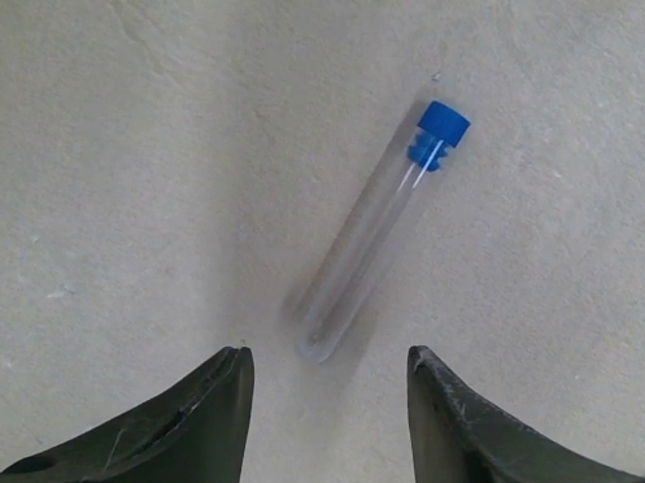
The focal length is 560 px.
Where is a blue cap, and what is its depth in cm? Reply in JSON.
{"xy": [443, 121], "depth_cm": 15.2}
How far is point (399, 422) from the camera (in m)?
0.185
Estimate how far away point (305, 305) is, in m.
0.172
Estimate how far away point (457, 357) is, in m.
0.180
